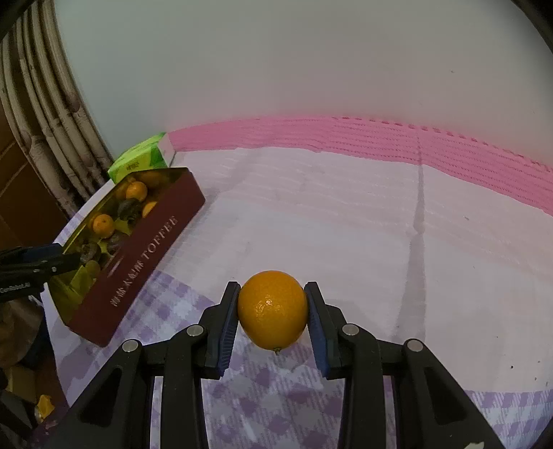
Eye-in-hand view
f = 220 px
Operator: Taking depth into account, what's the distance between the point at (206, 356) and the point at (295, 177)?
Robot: 0.237 m.
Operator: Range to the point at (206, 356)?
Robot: 0.065 m.
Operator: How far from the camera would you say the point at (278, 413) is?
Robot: 0.102 m.
